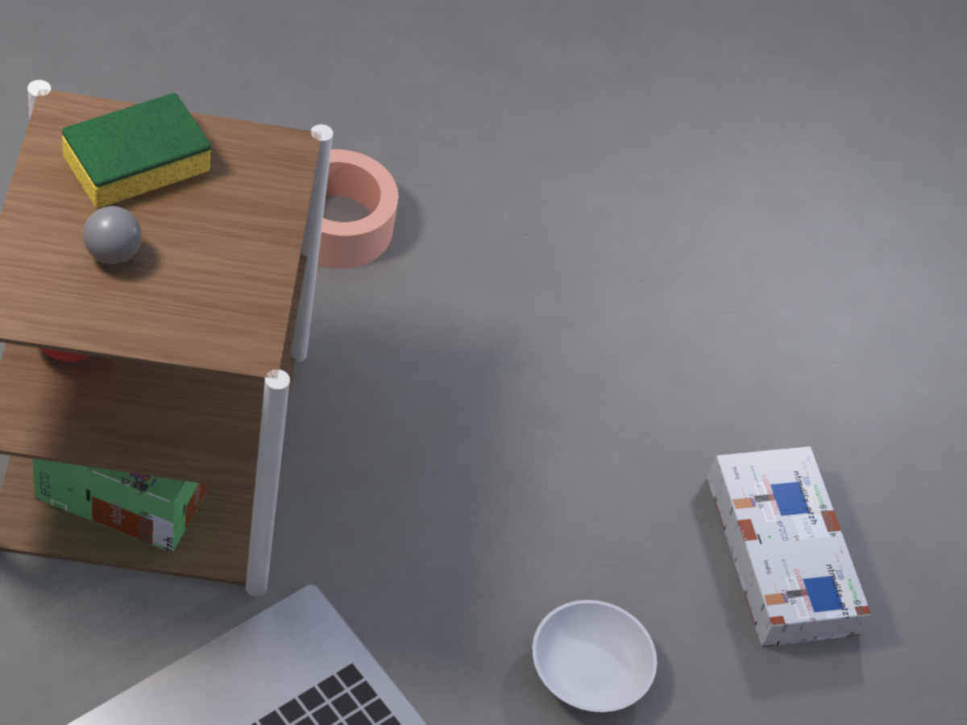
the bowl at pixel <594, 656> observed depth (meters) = 1.70
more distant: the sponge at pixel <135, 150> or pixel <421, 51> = pixel <421, 51>
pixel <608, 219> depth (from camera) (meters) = 2.00
